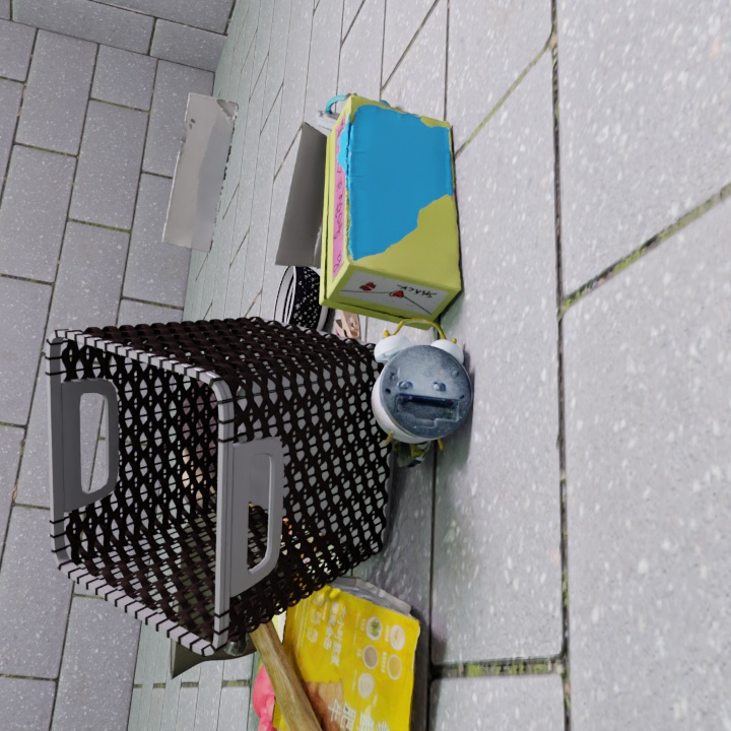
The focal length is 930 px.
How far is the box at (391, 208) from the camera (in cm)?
93.0
